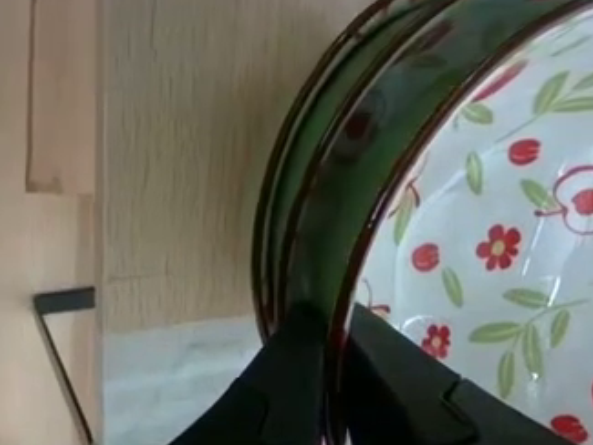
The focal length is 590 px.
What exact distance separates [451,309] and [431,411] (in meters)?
0.087

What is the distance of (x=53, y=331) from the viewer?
30.2 cm

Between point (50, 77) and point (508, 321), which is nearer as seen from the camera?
point (508, 321)

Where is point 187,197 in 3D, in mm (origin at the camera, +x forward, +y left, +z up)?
(166, 31, 7)

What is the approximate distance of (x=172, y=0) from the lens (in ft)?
0.495

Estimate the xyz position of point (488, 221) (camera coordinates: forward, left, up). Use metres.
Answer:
(0.150, -0.048, 0.000)

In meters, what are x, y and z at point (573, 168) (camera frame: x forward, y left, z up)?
(0.152, -0.070, 0.014)

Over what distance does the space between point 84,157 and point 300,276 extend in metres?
0.216

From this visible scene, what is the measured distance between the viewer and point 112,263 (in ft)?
0.520

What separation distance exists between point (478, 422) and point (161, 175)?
11.6 cm

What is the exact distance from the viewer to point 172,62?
0.155m

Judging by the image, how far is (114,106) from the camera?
0.491 feet

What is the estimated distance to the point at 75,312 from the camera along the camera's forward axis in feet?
1.001

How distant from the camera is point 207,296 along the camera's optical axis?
6.89 inches

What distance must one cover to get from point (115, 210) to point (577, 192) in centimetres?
12.0

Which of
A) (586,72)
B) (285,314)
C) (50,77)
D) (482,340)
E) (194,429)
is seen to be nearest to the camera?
(194,429)

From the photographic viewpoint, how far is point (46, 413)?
310 mm

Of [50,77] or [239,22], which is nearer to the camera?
[239,22]

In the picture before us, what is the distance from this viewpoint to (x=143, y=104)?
0.504ft

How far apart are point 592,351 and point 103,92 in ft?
0.471

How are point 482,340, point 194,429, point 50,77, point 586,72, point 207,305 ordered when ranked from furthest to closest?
point 50,77 > point 207,305 > point 482,340 > point 586,72 > point 194,429

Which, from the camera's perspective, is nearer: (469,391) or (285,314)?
(469,391)

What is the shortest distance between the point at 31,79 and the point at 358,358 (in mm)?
239
